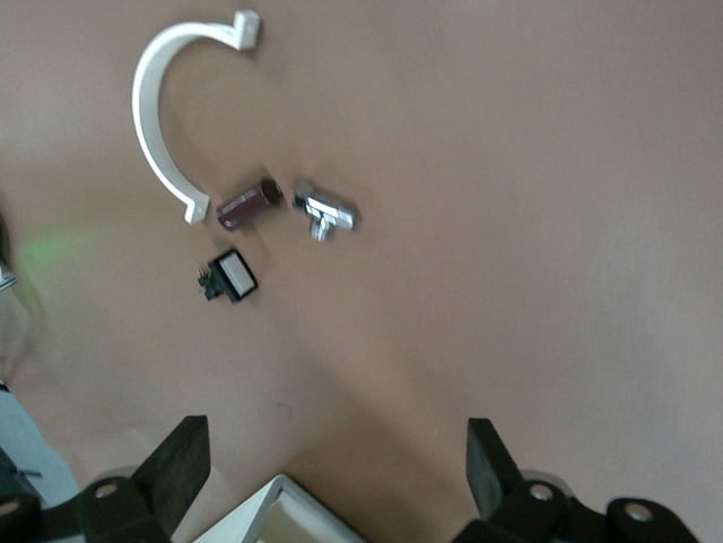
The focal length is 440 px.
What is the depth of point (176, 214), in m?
0.46
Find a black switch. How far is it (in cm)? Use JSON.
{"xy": [228, 275], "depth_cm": 44.1}
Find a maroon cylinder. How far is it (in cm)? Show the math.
Position in the image: (250, 204)
Opposite edges: (221, 225), (278, 187)
Size in the image = sqrt((278 - 221)^2 + (225 - 187)^2) = 69 px
Actual size ≈ 6.7 cm
Distance = focal length * actual size / size in the image = 440 * 6.7 / 69 = 42.7 cm
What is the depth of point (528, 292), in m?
0.39
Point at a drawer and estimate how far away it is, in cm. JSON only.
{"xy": [272, 515], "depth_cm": 56.4}
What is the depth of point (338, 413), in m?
0.51
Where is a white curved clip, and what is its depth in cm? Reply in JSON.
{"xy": [146, 103], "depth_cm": 40.8}
